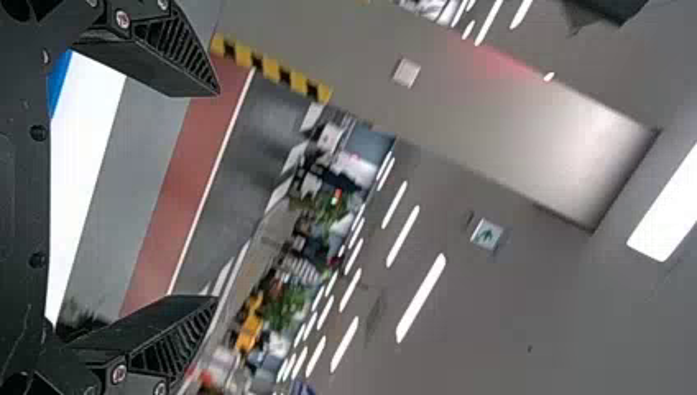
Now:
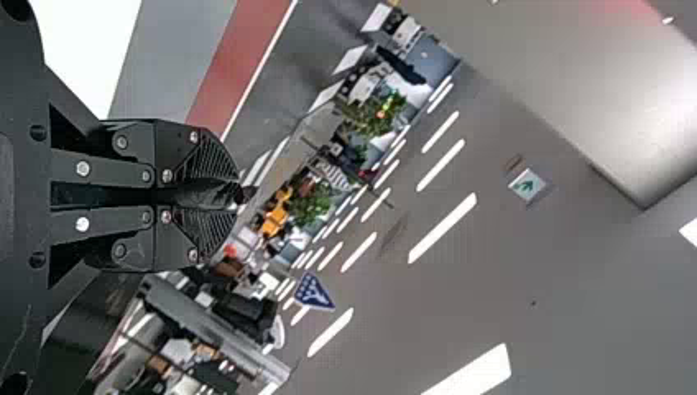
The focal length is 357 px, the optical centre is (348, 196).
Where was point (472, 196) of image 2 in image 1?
[441, 257]
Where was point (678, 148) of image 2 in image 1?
[597, 173]
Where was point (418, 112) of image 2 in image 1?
[370, 190]
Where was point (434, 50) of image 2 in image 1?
[369, 134]
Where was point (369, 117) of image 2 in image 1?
[324, 205]
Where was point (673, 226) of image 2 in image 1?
[620, 240]
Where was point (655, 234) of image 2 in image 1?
[609, 252]
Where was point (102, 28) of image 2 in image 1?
[69, 174]
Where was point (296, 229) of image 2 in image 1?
[274, 336]
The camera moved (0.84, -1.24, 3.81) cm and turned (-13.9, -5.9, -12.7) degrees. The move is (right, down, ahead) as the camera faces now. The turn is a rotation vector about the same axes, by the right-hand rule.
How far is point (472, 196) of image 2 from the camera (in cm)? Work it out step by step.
In image 1: (441, 257)
Lens distortion: small
Without the rotation = (441, 257) rotated by (13.9, 5.9, 12.7) degrees = (473, 194)
Shift in y = 194 - 196 = -2 px, too small to triangulate
Depth by eye ~ 450.6 cm
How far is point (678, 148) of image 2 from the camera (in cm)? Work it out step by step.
In image 1: (597, 173)
Lens distortion: small
Without the rotation = (597, 173) rotated by (13.9, 5.9, 12.7) degrees = (673, 145)
Shift in x = 673 - 678 = -5 px, too small to triangulate
Depth by eye ~ 191.0 cm
